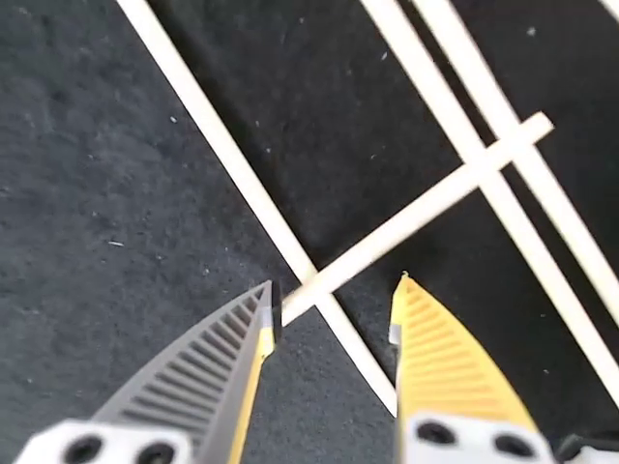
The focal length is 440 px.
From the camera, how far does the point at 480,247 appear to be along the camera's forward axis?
123 millimetres

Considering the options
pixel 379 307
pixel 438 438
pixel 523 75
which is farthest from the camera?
pixel 379 307

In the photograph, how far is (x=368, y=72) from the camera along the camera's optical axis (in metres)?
0.11

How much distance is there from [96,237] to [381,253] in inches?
3.40

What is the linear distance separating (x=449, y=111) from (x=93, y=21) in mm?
95

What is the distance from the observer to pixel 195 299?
138 millimetres

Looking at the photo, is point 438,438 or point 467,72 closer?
point 438,438

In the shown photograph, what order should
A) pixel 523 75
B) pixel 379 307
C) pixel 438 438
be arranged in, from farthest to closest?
pixel 379 307 > pixel 523 75 > pixel 438 438

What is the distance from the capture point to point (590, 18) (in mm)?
101

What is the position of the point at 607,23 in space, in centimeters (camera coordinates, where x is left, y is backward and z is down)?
(-7.2, -10.1, -4.7)

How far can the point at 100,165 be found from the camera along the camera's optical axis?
5.02 inches

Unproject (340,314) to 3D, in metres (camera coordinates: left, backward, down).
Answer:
(-0.013, -0.135, 0.027)

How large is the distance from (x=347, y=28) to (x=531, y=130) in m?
0.05

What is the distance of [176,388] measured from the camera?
3.40 inches

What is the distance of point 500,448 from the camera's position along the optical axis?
0.07 meters

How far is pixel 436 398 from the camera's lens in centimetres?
8.3

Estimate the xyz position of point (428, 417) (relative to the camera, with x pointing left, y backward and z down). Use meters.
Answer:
(-0.022, -0.076, 0.033)

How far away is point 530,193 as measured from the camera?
0.12 m

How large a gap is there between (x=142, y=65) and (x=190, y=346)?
0.242 feet

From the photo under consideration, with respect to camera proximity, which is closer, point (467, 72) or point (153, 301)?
point (467, 72)

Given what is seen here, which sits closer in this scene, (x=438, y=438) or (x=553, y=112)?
(x=438, y=438)
